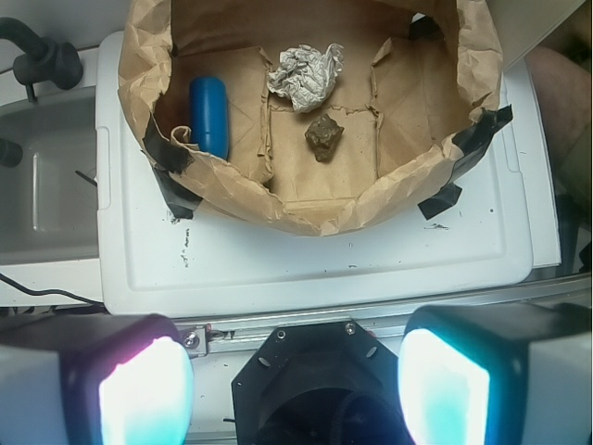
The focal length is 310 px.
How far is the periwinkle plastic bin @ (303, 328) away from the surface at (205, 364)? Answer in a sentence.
I don't see any periwinkle plastic bin in this image.
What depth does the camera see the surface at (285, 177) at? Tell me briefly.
29.0 cm from the camera.
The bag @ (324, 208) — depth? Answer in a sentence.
That's 28.5 cm.
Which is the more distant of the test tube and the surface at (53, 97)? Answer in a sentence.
This photo doesn't show any test tube.
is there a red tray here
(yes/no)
no
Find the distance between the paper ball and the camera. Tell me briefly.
Estimated at 26.6 cm.
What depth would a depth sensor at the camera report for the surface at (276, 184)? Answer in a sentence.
The surface at (276, 184) sits about 29.0 cm away.
